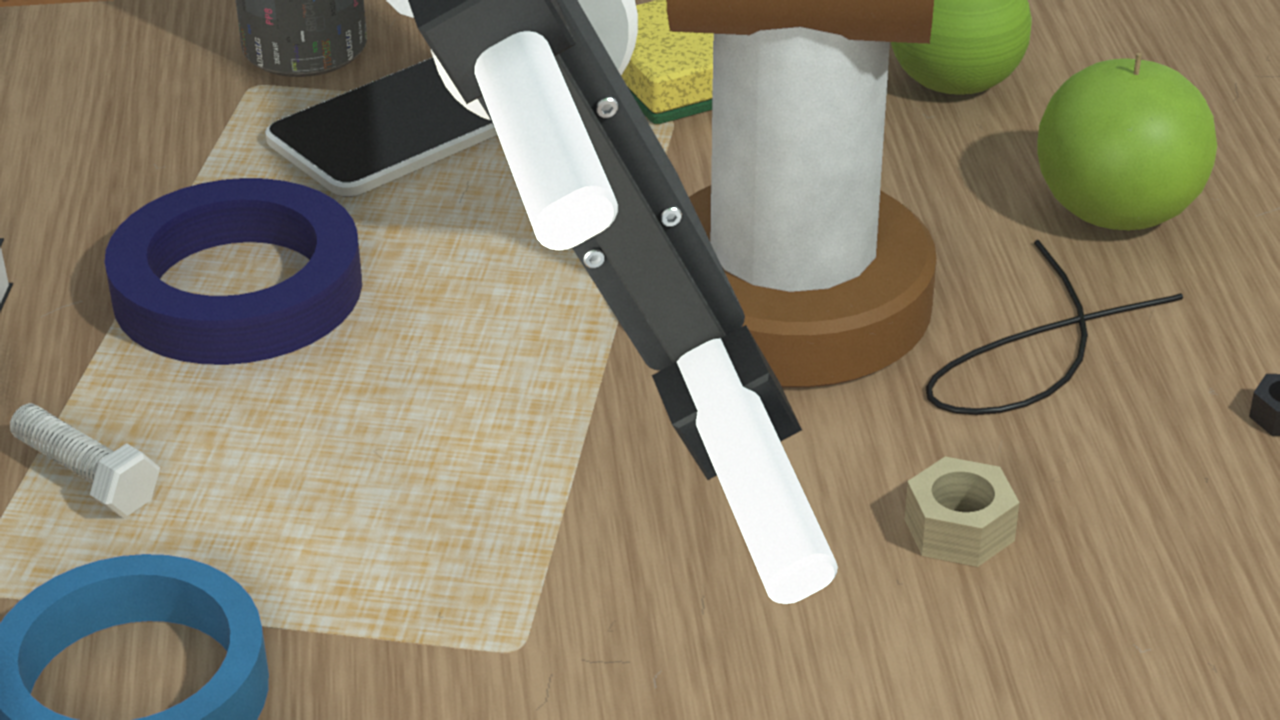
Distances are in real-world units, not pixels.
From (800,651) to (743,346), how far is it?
0.361m

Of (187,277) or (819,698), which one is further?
(187,277)

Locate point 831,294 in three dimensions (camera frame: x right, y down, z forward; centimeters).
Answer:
(8.2, -2.8, 99.8)

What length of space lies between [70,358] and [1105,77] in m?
0.481

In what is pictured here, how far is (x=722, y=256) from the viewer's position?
1012 millimetres

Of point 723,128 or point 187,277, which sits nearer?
point 723,128

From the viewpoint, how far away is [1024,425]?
982mm

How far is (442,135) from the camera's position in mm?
1152

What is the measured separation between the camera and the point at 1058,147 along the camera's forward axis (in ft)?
3.501

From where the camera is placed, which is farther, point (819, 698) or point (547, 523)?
point (547, 523)

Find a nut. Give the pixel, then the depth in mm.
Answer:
[961, 528], 903 mm

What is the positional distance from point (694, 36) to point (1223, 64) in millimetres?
278

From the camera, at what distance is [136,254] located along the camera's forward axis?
1.044m

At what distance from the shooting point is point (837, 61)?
0.934 meters

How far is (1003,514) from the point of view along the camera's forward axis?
90.7 cm

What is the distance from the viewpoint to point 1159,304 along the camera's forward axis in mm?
1048

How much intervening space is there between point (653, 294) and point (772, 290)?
47.6 centimetres

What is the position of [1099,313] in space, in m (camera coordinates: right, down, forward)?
(0.205, -0.021, 1.040)
